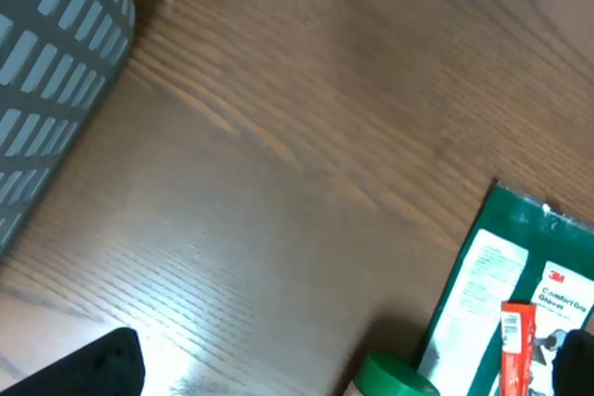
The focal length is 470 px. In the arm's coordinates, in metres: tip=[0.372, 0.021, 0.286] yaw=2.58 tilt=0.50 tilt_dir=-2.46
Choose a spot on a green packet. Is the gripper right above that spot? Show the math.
Green packet: at (536, 259)
Going straight down, the gripper lands at: (281, 236)
Error right in the image ≈ 0.223 m
Error up in the image ≈ -0.022 m
Image right, in the arm's axes = (cos(yaw), sin(yaw)) = (cos(2.58), sin(2.58)) = (-0.846, 0.533)
Image up, in the arm's axes = (-sin(yaw), cos(yaw)) = (-0.533, -0.846)
Move = error right * image right + error up * image up = 0.223 * (-0.846, 0.533) + (-0.022) * (-0.533, -0.846) = (-0.177, 0.137) m
Goal = tip + move = (0.372, 0.021) + (-0.177, 0.137) = (0.195, 0.158) m
Length of the move = sqrt((-0.177)^2 + 0.137^2) = 0.224 m
Lined up (within 0.02 m)? 0.224 >= 0.02, so no
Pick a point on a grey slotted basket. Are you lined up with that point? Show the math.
Grey slotted basket: at (10, 12)
Going straight down, the gripper lands at: (281, 236)
Error right in the image ≈ -0.119 m
Error up in the image ≈ 0.107 m
Image right, in the arm's axes = (cos(yaw), sin(yaw)) = (cos(2.58), sin(2.58)) = (-0.846, 0.533)
Image up, in the arm's axes = (-sin(yaw), cos(yaw)) = (-0.533, -0.846)
Move = error right * image right + error up * image up = -0.119 * (-0.846, 0.533) + 0.107 * (-0.533, -0.846) = (0.044, -0.154) m
Goal = tip + move = (0.372, 0.021) + (0.044, -0.154) = (0.416, -0.133) m
Length of the move = sqrt(0.044^2 + (-0.154)^2) = 0.160 m
Lined up (within 0.02 m)? 0.160 >= 0.02, so no
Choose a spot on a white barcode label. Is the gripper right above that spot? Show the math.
White barcode label: at (510, 319)
Going straight down, the gripper lands at: (281, 236)
Error right in the image ≈ 0.197 m
Error up in the image ≈ -0.073 m
Image right, in the arm's axes = (cos(yaw), sin(yaw)) = (cos(2.58), sin(2.58)) = (-0.846, 0.533)
Image up, in the arm's axes = (-sin(yaw), cos(yaw)) = (-0.533, -0.846)
Move = error right * image right + error up * image up = 0.197 * (-0.846, 0.533) + (-0.073) * (-0.533, -0.846) = (-0.128, 0.167) m
Goal = tip + move = (0.372, 0.021) + (-0.128, 0.167) = (0.244, 0.188) m
Length of the move = sqrt((-0.128)^2 + 0.167^2) = 0.210 m
Lined up (within 0.02 m)? 0.210 >= 0.02, so no
